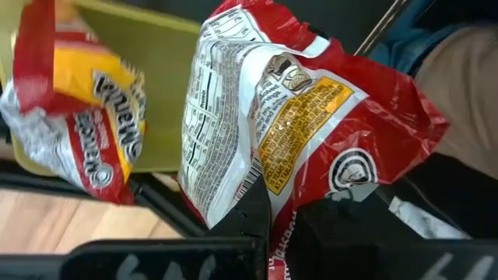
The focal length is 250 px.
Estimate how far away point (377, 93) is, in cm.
8.6
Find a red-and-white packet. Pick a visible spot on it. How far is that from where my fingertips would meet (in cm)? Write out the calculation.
Where the fingertips would meet: pixel (274, 186), depth ~ 11.0 cm
Red-and-white packet: pixel (306, 117), depth ~ 8.3 cm
Forward = object depth - fingertip depth = 8.3 - 11.0 = -2.7 cm
Right of the fingertips ~ 0.8 cm
Down from the fingertips ~ -2.7 cm
Total distance = sqrt(forward**2 + right**2 + down**2) = sqrt((-2.7)**2 + 0.8**2 + (-2.7)**2) = 3.9 cm
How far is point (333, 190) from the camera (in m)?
0.079
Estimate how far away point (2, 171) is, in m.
0.223
